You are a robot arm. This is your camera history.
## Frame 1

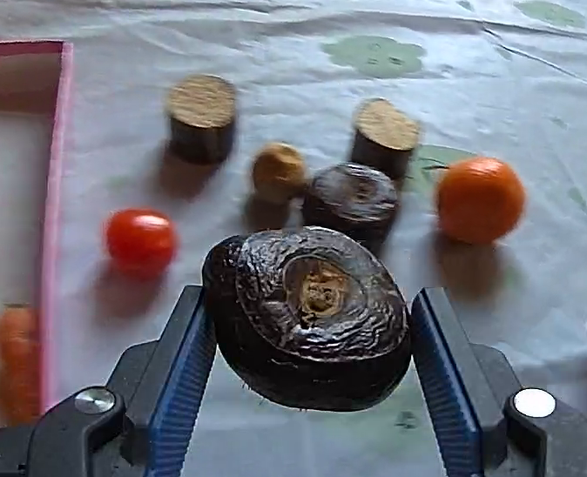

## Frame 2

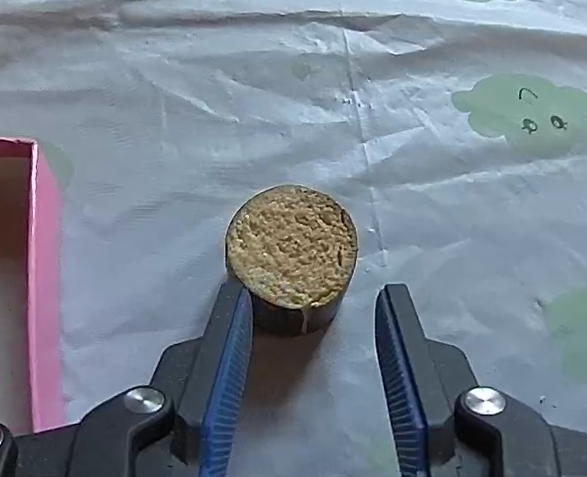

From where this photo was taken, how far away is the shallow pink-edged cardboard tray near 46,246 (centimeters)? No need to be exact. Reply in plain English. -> In this image, the depth of the shallow pink-edged cardboard tray near 46,246 is roughly 14 cm.
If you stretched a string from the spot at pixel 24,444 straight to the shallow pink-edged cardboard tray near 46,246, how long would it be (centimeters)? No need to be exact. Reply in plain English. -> The straight-line distance between the spot at pixel 24,444 and the shallow pink-edged cardboard tray near 46,246 is 8 cm.
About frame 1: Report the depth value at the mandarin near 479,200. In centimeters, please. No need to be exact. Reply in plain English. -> Looking through the camera, the mandarin near 479,200 is about 22 cm away.
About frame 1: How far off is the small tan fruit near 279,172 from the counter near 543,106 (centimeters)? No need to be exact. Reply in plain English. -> Measured in 3D, the distance from the counter near 543,106 to the small tan fruit near 279,172 is 19 cm.
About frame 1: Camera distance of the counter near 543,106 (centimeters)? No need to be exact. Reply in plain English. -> The range from the camera to the counter near 543,106 is 31 cm.
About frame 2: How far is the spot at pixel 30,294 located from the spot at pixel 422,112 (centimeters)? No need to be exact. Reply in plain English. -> The distance from the spot at pixel 30,294 to the spot at pixel 422,112 is 15 cm.
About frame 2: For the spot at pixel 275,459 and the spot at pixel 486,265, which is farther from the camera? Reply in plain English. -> Depth comparison of the spot at pixel 275,459 and the spot at pixel 486,265: the farther is the spot at pixel 486,265.
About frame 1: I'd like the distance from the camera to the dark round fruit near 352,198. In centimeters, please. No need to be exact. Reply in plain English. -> The dark round fruit near 352,198 is at a depth of 22 cm.
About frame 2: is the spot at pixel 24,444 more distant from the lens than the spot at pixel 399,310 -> No
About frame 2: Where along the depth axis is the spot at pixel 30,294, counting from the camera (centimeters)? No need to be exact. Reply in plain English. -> The spot at pixel 30,294 lies at roughly 12 cm from the camera.
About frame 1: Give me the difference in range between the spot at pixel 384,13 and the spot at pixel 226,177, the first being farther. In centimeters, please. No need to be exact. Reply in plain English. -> Relative to the spot at pixel 226,177, the spot at pixel 384,13 is further back by 10 cm.
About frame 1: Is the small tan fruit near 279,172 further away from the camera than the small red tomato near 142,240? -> Yes
